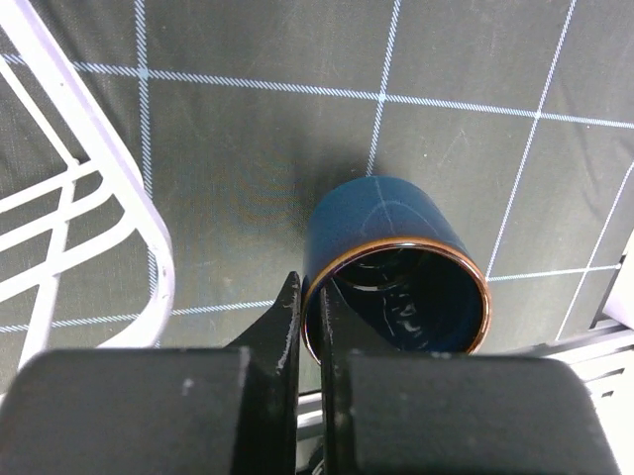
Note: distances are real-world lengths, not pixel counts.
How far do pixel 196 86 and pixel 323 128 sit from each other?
0.190 ft

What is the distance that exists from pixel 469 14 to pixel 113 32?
0.16m

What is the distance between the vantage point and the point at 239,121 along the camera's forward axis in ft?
0.54

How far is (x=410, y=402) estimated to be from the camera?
32mm

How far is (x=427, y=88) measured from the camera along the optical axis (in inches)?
7.51

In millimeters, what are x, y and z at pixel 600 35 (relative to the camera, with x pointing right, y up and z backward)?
(159, 115, -216)

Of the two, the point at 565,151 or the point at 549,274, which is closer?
the point at 565,151

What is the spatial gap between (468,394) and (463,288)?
0.12 meters

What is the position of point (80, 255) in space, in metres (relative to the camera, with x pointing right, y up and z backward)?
(-0.054, -0.004, -0.088)

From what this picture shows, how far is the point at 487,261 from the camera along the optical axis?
0.26 meters

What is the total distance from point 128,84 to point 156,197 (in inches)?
1.79

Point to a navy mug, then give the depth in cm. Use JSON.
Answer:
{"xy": [381, 223], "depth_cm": 12.8}

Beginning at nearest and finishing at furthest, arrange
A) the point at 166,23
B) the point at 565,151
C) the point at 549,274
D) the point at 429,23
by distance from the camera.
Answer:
the point at 166,23 < the point at 429,23 < the point at 565,151 < the point at 549,274

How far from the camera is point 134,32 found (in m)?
0.14

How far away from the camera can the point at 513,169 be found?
232 millimetres

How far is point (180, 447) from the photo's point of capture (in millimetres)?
30

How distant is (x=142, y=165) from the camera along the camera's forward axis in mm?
159

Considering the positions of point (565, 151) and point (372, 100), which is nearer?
point (372, 100)
